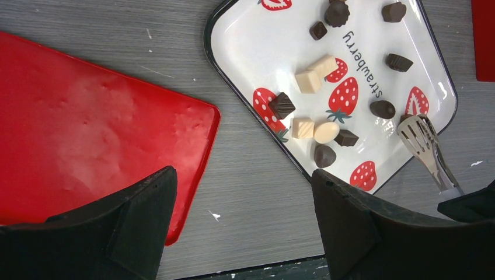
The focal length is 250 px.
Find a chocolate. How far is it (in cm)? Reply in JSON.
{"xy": [281, 105], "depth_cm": 31.9}
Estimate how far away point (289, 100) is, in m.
0.32
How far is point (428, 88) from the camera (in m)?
0.39
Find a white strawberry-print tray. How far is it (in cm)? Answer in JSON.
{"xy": [262, 48], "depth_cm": 30.4}
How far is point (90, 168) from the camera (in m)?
0.29
